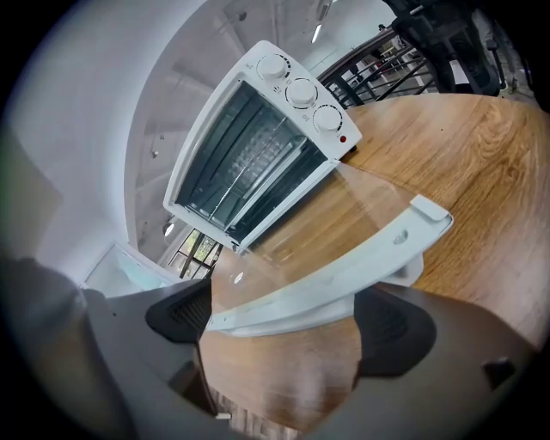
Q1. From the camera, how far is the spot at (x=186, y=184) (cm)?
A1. 27.6cm, roughly.

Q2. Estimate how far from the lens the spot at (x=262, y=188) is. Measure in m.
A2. Close to 0.275m.

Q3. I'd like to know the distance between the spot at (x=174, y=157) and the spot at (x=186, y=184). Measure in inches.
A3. approx 206.8in

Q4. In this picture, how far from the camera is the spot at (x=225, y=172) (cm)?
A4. Its depth is about 45.8cm.

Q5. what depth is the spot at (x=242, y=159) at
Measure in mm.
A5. The spot at (x=242, y=159) sits about 445mm away.

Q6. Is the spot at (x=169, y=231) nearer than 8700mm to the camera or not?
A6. yes

